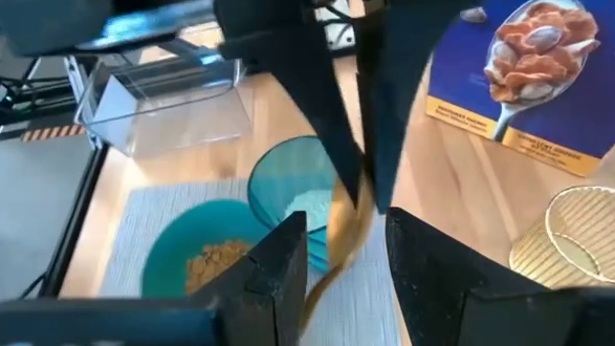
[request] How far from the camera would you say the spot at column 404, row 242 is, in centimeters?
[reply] ~8.4 cm
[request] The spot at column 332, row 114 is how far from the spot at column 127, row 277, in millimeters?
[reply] ~428 mm
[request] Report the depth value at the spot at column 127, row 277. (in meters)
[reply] ~0.433 m
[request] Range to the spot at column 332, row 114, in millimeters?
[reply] ~112 mm
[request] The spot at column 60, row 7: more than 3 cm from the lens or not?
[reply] Yes
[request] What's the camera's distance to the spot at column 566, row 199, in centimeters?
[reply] ~29.9 cm
